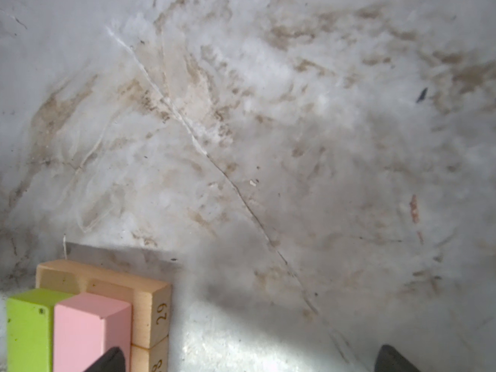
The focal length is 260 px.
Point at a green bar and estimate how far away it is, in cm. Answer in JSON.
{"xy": [30, 315], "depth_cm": 11.6}
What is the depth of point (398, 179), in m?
0.093
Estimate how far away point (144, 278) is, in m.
0.128
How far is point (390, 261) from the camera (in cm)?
9.5
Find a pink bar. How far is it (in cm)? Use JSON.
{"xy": [91, 318], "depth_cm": 10.4}
